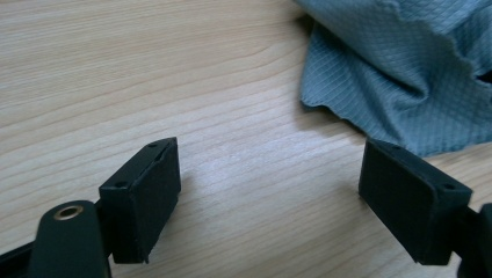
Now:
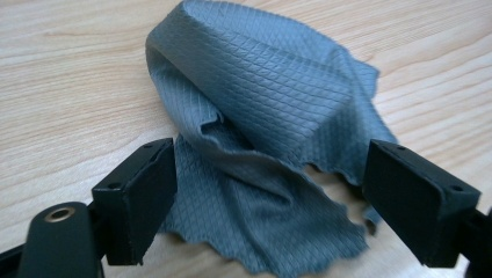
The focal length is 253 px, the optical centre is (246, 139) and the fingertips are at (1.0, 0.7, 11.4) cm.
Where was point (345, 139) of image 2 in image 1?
[473, 40]
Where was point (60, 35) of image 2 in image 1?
out of view
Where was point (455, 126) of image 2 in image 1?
out of view
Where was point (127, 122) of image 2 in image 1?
[258, 35]
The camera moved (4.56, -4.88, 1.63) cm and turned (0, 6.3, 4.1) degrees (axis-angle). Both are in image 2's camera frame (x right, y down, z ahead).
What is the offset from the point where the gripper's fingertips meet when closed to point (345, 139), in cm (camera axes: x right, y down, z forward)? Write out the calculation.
In image 1: (473, 40)
Lens distortion: small
With the camera's turn undone = (473, 40) rotated by (0, -6.3, -4.1) degrees = (420, 35)
Disparity in y = 35 - 139 = -104 px
Pixels from centre = 35 - 139 = -104 px
Depth = (focal length * move down - pixels from centre * move ahead) / disparity = (253 * (-4.88) - (-104) * 1.63) / (-104) = (-1234.64 - (-169.52)) / (-104) = -1065.12 / (-104) = 10.2 cm
Right of the camera = (x - centre x) * depth / focal length = (345 - 246) * 10.2 / 253 = 4.0 cm
Down from the camera = (y - centre y) * depth / focal length = (139 - 139) * 10.2 / 253 = 0.0 cm
From the fingertips = (right, down, depth) - fingertips = (4.0, 0.0, 10.2) - (1.0, 0.7, 11.4) = (3.0, -0.7, -1.2) cm
Between the fingers? maybe
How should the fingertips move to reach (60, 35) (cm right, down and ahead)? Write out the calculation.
In image 1: out of view, so can't triangulate
Depth ~ 16.0 cm
Right of the camera ~ -11.9 cm
Down from the camera ~ -6.7 cm
From the fingertips = (right, down, depth) - fingertips = (-11.9, -6.7, 16.0) - (1.0, 0.7, 11.4) = (-12.9, -7.4, 4.6) cm
Between the fingers? no
